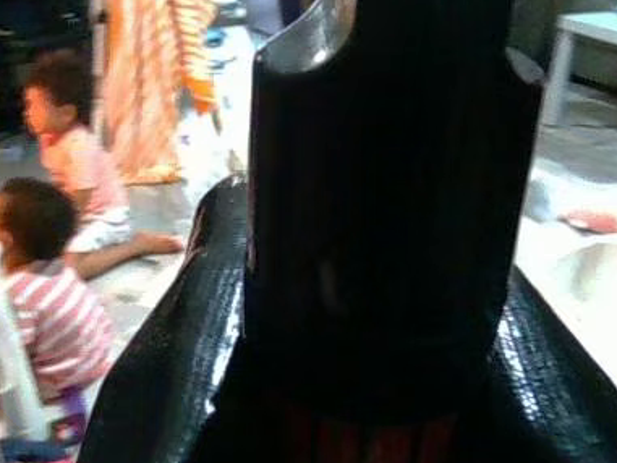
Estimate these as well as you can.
Give me the range from the camera to the point at [235, 267]. (in centimetres) Tell me briefly.
Close to 7.0 centimetres.
i need the depth for the point at [102, 344]
(in centimetres) Tell me briefly.
It's roughly 136.7 centimetres from the lens.
Give me the depth of the point at [493, 347]. (in centimetres) Tell me briefly.
Around 6.4 centimetres.
Say the depth of the point at [243, 360]. (in centimetres) Tell me briefly.
6.1 centimetres or so.
please estimate depth for the point at [190, 279]
(in centimetres) Tell me briefly.
About 6.9 centimetres.
i need the depth for the point at [292, 410]
(in centimetres) Tell me briefly.
It's about 6.2 centimetres away.
Quick one: depth of the point at [268, 403] (centimetres)? Tell me briefly.
About 6.3 centimetres from the camera.
